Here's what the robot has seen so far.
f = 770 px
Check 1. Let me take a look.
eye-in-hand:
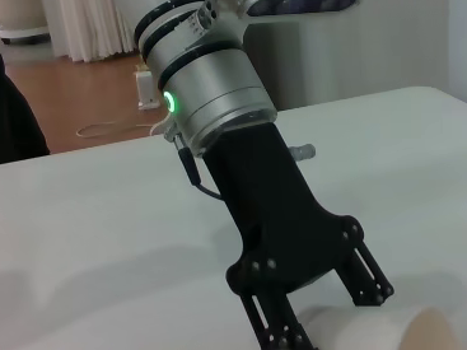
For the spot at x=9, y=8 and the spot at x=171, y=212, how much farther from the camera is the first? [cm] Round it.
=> 327 cm
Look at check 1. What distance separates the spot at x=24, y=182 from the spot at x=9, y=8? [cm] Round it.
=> 340 cm
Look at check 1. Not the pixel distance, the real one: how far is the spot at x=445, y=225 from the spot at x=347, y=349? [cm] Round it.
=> 28 cm
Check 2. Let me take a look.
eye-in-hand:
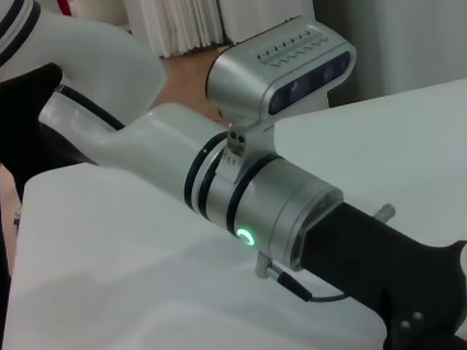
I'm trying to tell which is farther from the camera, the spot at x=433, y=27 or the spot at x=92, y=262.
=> the spot at x=433, y=27
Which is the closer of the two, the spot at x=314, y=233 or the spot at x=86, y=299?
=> the spot at x=314, y=233
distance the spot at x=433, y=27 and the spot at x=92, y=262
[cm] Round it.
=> 89 cm
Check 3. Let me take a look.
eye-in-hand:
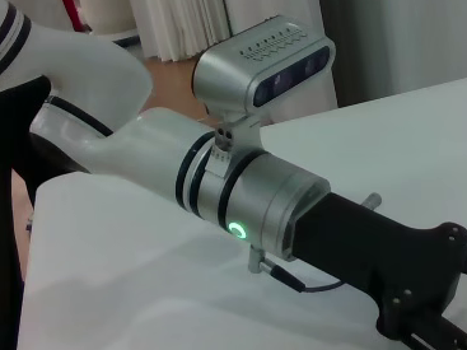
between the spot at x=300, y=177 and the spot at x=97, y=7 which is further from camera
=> the spot at x=97, y=7
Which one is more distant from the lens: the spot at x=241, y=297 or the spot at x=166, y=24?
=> the spot at x=166, y=24
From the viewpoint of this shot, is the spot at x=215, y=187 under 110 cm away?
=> yes
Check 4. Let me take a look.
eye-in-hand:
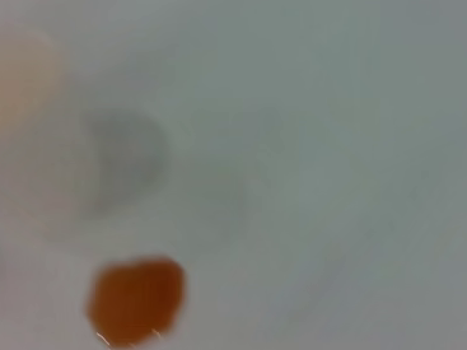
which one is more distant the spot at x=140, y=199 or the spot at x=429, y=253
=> the spot at x=140, y=199
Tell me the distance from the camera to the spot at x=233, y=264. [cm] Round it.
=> 37 cm
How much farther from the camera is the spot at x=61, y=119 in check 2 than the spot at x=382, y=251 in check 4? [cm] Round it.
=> 18 cm
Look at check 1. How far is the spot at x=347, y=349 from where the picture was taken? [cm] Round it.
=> 42 cm
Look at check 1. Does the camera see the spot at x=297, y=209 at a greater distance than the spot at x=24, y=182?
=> no
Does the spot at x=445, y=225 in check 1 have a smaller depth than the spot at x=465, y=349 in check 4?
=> no
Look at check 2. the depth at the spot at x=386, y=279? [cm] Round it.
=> 44 cm
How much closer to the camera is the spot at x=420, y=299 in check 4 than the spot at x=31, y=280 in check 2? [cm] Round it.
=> 32 cm
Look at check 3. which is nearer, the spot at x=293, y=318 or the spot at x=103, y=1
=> the spot at x=293, y=318
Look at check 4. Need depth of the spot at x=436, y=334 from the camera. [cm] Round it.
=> 32 cm
